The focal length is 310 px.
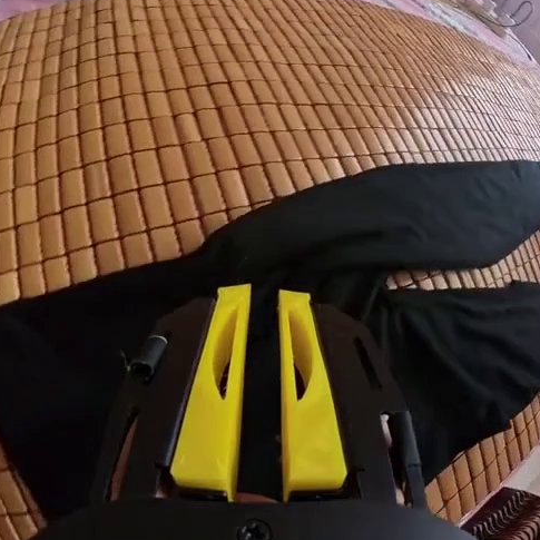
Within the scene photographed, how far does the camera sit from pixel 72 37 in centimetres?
33.7

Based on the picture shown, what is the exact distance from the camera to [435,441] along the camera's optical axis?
0.965 ft

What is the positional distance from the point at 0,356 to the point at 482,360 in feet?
1.743

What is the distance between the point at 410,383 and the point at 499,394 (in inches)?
6.71

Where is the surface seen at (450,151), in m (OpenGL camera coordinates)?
(0.308, 0.205, -0.468)

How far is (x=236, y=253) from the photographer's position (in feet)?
0.946

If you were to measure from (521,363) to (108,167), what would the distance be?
0.600 m

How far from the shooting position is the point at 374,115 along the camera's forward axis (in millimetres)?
434

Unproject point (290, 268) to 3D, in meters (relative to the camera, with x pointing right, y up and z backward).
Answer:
(0.020, 0.001, -0.310)

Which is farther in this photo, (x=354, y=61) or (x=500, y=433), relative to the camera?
(x=354, y=61)

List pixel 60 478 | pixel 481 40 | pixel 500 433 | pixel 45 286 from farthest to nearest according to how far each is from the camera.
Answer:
pixel 481 40, pixel 500 433, pixel 45 286, pixel 60 478

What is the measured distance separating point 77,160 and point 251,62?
0.901 ft

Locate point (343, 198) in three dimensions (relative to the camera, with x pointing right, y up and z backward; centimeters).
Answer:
(8.4, 8.2, -35.1)

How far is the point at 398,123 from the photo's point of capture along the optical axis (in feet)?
1.465

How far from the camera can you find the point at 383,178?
388mm

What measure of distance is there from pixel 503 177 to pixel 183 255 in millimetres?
597

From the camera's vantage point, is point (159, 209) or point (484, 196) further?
point (484, 196)

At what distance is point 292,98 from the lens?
0.397 meters

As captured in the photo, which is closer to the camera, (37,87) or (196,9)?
(37,87)

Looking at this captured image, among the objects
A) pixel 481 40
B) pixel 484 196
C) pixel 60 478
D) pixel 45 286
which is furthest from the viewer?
pixel 481 40

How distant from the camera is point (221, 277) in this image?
28.0cm

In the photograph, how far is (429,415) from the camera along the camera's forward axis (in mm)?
301

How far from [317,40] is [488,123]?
40.8 cm
